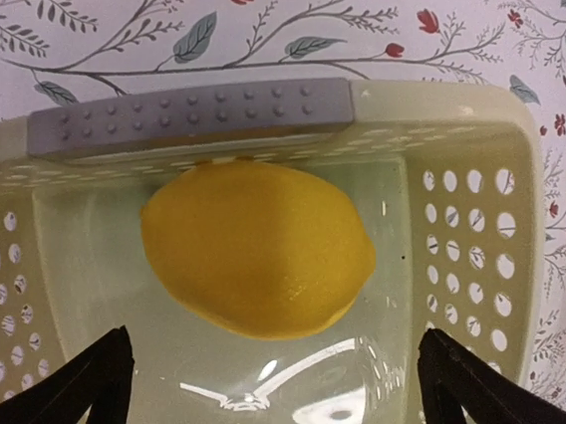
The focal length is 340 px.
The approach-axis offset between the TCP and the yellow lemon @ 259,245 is 20 mm.
